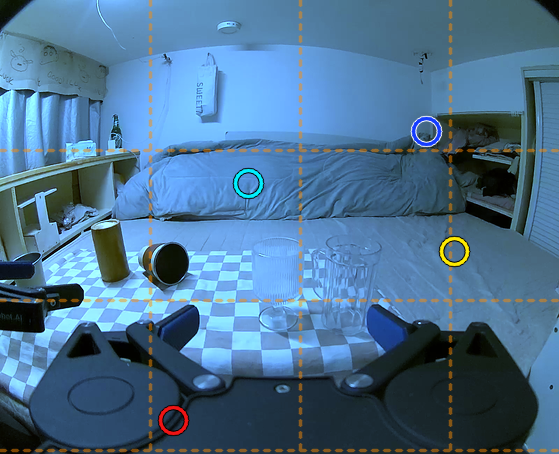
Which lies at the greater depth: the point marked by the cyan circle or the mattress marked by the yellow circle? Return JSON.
{"estimate": "point marked by the cyan circle"}

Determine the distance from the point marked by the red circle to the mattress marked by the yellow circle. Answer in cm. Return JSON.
{"estimate_cm": 98.8}

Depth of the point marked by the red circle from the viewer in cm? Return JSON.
{"estimate_cm": 4.1}

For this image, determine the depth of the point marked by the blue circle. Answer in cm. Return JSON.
{"estimate_cm": 148.7}

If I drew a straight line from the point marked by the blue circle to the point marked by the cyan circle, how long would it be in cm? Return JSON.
{"estimate_cm": 127.9}

